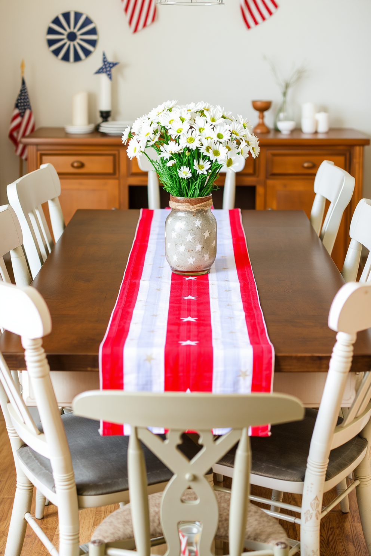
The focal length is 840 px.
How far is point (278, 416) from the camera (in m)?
1.354
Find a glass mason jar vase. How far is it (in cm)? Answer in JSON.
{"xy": [190, 235], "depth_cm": 195.9}
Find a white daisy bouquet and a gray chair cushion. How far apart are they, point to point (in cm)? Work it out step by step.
White daisy bouquet: at (190, 145), depth ≈ 185.3 cm
Gray chair cushion: at (253, 524), depth ≈ 157.2 cm
Difference across the image ≈ 76.6 cm
Depth difference = 185.3 − 157.2 = 28.1 cm
Straight-line distance = √(difference across the image² + depth difference²) = √(76.6² + 28.1²) = 81.6 cm
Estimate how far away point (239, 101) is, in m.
4.081
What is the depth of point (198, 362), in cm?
162.1
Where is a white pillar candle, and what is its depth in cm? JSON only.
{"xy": [105, 93], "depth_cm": 394.5}
